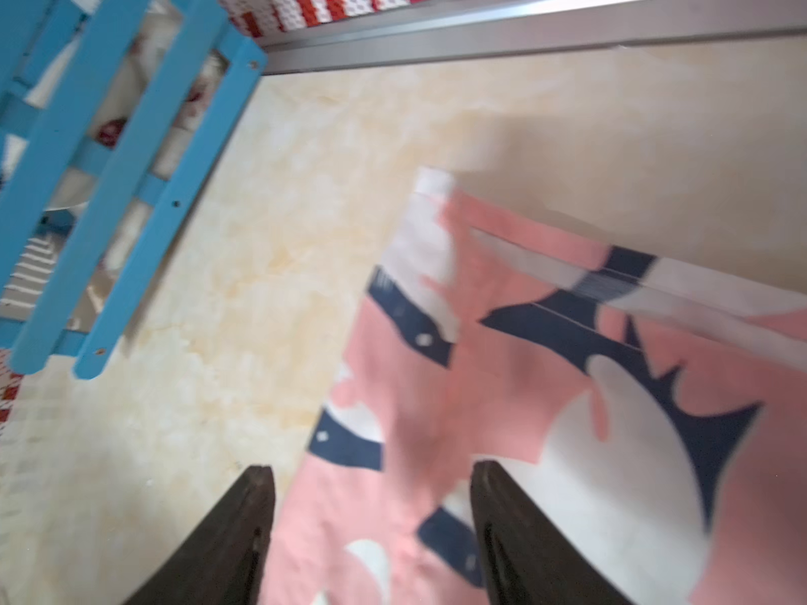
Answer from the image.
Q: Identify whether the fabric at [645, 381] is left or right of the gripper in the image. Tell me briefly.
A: It's right for the fabric at [645, 381].
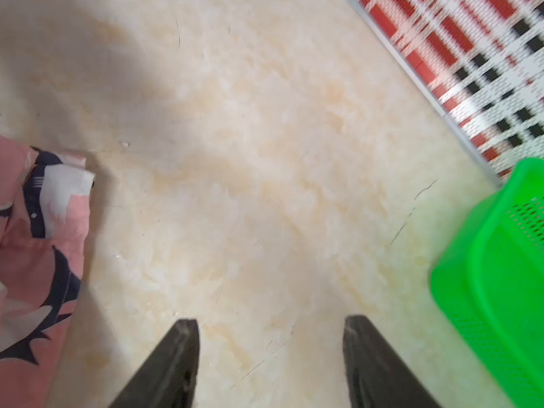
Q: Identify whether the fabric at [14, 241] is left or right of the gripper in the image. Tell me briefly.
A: It's left for the fabric at [14, 241].
